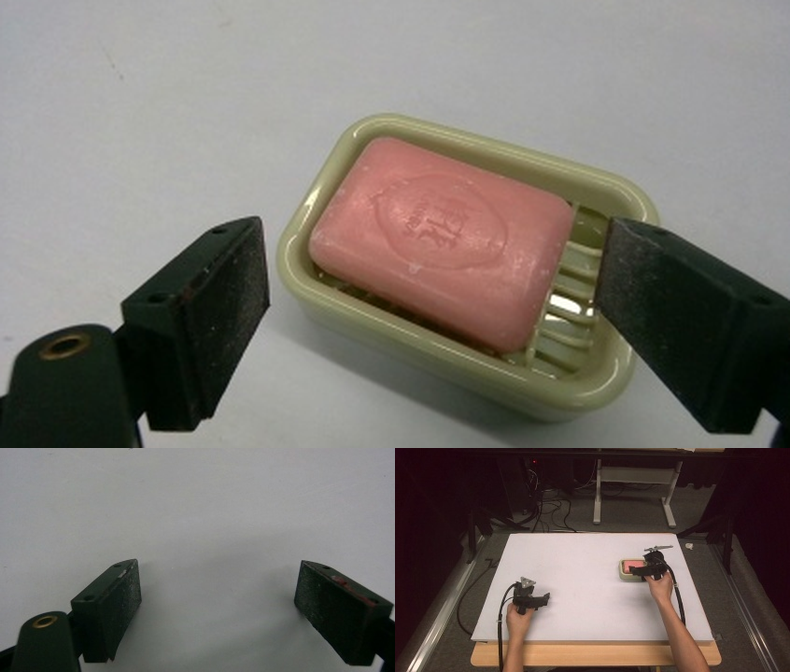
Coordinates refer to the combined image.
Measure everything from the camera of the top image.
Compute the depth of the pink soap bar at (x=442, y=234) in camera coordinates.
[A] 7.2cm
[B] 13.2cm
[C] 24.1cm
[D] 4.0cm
[B]
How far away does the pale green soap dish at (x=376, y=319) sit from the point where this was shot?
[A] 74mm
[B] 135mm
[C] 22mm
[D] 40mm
[B]
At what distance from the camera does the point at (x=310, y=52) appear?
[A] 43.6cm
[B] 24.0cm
[B]
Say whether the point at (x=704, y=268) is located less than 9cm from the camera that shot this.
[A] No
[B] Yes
[B]
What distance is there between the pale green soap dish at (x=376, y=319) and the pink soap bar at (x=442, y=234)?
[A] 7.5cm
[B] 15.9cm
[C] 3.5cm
[C]
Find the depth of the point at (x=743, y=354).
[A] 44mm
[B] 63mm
[B]
